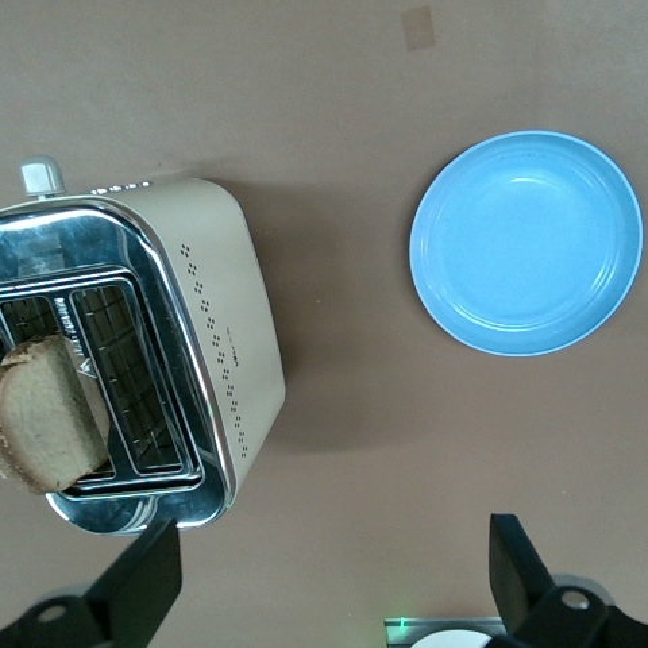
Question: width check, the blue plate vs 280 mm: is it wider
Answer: no

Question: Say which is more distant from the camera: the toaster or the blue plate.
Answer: The blue plate is more distant.

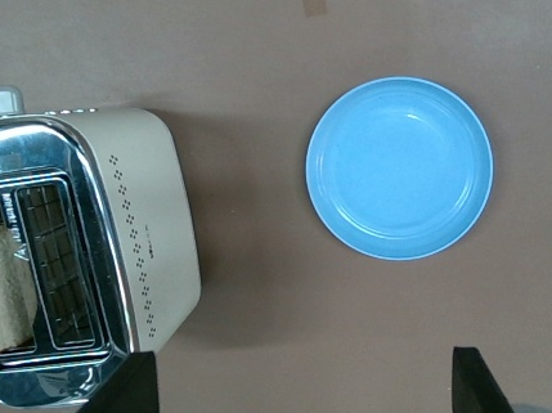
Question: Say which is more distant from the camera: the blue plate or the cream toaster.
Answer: The blue plate is more distant.

